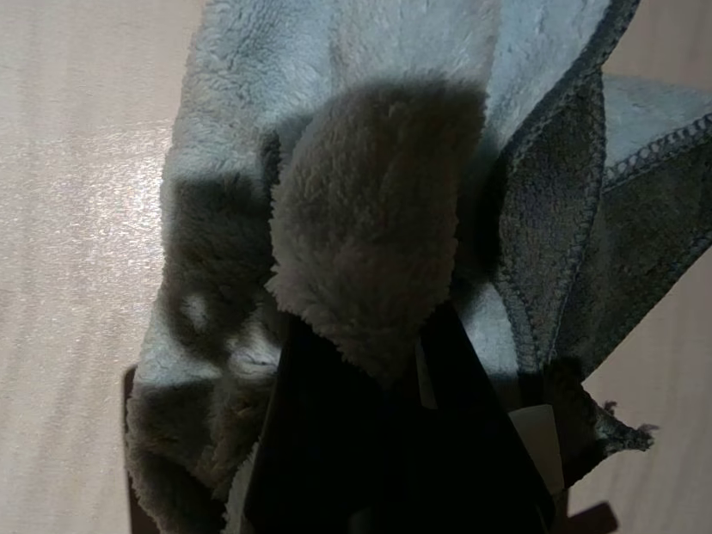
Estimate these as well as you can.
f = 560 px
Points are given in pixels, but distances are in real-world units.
Straight-line distance, the point at (217, 74) to the point at (70, 313): 0.094 m.
The point at (16, 478) is more remote from the camera than the point at (307, 89) by 0.048 m.
The point at (181, 389) and the point at (16, 478) sit about 0.091 m from each other.
